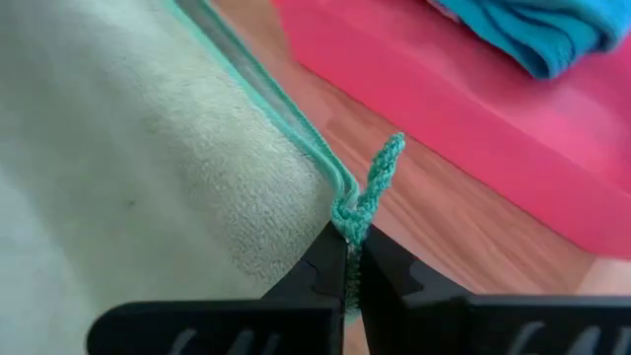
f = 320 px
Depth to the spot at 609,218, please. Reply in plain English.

About 145 mm from the camera.

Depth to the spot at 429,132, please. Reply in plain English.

About 180 mm from the camera.

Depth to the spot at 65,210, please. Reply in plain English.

About 174 mm from the camera.

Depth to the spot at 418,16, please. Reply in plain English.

About 218 mm from the camera.

